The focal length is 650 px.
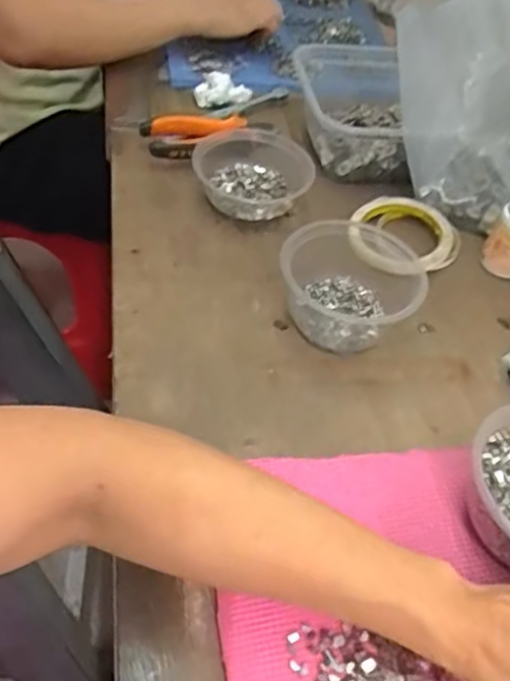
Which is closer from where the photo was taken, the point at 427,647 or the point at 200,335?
the point at 427,647

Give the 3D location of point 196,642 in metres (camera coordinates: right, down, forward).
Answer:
(-0.034, 0.176, 0.373)

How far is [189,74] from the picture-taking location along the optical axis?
2.480ft

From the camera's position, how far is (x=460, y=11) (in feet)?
1.79

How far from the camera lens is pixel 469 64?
0.58m

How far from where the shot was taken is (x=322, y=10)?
921 millimetres

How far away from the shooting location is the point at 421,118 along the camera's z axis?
0.60 m

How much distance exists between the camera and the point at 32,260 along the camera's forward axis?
103.8 cm

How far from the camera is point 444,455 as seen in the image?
0.46 metres

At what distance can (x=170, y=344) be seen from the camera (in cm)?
51.5

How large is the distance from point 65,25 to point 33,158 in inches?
8.05

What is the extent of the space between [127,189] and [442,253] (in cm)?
30.4

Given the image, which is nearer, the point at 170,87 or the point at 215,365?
the point at 215,365

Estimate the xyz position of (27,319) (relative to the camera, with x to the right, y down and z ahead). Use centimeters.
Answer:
(-28.7, -2.6, 81.3)

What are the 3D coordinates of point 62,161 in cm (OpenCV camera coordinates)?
(-27.1, -25.2, 90.8)

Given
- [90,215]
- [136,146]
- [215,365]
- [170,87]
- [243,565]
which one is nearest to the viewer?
[243,565]

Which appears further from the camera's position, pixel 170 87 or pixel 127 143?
pixel 170 87

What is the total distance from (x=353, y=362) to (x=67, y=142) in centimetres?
58.0

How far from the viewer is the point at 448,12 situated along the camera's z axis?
54.9 centimetres

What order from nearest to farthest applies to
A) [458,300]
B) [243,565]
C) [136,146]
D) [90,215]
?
[243,565] < [458,300] < [136,146] < [90,215]

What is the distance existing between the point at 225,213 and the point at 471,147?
0.835 ft

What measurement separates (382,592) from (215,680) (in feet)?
0.36

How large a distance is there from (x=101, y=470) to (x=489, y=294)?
0.43 m
